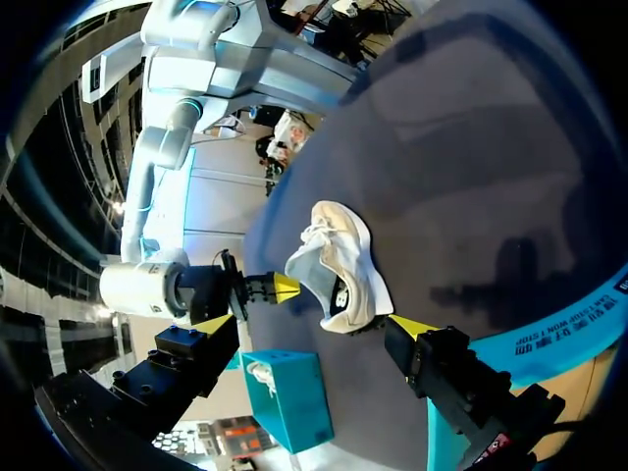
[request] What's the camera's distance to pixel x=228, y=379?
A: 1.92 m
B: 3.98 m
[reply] A: 1.92 m
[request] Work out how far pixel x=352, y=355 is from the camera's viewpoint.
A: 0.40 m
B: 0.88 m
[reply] A: 0.40 m
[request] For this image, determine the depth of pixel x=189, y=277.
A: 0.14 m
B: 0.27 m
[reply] B: 0.27 m
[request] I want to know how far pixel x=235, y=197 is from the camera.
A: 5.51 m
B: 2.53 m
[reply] B: 2.53 m
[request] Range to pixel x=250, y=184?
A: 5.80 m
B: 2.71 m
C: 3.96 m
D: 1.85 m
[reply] B: 2.71 m
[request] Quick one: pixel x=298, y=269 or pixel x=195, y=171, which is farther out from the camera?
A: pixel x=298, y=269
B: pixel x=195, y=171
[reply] B: pixel x=195, y=171
